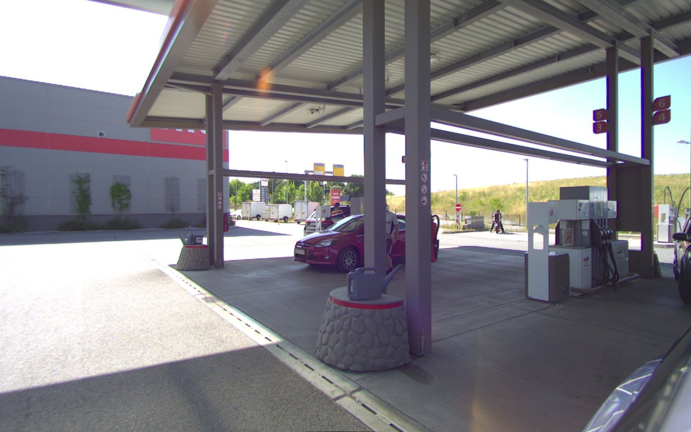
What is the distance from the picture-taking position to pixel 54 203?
23.0m

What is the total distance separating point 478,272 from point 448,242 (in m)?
9.44

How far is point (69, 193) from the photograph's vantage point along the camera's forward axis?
2345cm

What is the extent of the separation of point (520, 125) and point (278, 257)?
8507mm

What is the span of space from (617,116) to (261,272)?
9.60m

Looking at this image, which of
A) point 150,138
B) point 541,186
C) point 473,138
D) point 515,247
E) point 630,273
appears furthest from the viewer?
point 541,186

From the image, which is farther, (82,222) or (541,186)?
(541,186)

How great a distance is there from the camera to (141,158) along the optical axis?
85.0 ft

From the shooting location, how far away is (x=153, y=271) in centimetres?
877

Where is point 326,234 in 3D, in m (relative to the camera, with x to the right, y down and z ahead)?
(-0.37, 0.56, 9.18)

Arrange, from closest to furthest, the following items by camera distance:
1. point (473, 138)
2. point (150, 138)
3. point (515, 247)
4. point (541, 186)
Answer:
point (473, 138) < point (515, 247) < point (150, 138) < point (541, 186)

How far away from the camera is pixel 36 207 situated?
2247 cm

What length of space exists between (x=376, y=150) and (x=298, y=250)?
17.9ft

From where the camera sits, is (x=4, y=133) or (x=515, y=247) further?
(x=4, y=133)

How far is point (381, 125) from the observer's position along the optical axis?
4298 millimetres

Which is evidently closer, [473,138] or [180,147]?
[473,138]

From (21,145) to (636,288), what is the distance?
1187 inches

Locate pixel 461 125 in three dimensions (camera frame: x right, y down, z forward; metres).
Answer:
(1.46, -1.00, 4.32)

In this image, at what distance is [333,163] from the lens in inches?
2539

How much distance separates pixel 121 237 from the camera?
64.5ft

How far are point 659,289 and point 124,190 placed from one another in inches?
1113

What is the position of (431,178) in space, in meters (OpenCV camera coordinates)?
(0.95, -0.34, 3.75)

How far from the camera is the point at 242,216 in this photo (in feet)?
159
